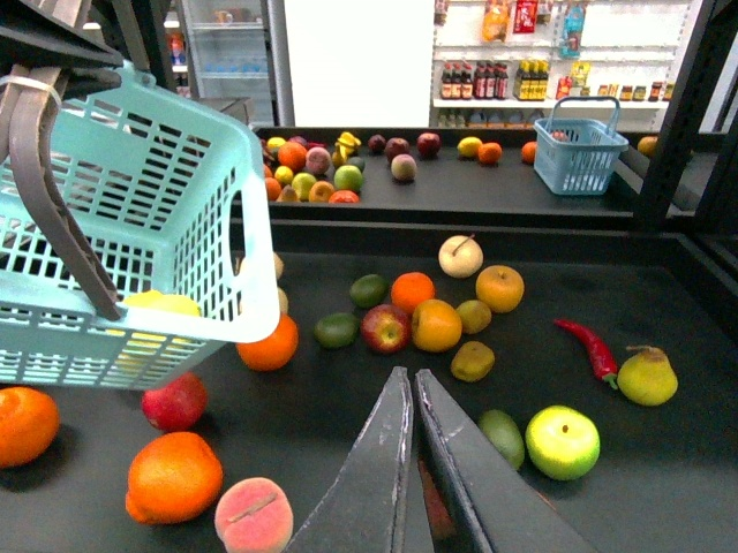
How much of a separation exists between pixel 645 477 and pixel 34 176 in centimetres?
69.5

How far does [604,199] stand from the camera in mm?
1446

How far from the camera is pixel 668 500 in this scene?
0.550 meters

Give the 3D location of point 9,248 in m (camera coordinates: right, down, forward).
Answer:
(-0.398, -0.038, 0.504)

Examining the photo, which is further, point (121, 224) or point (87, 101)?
point (121, 224)

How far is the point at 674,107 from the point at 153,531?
3.803 feet

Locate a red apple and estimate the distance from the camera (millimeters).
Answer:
(174, 403), 599 millimeters

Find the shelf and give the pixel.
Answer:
(311, 421)

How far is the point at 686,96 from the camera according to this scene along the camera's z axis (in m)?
0.906

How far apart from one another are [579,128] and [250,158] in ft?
5.062

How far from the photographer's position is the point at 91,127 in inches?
18.69

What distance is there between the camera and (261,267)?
40.3 cm

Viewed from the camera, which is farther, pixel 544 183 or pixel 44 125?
pixel 544 183

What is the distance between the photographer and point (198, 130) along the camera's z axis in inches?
20.24

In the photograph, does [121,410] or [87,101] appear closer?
[87,101]

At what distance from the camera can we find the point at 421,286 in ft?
2.813

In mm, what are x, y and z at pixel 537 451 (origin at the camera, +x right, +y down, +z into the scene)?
(211, 211, 569)

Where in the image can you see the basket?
[163,304]

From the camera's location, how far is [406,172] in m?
1.594

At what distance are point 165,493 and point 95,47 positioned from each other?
1.420 feet
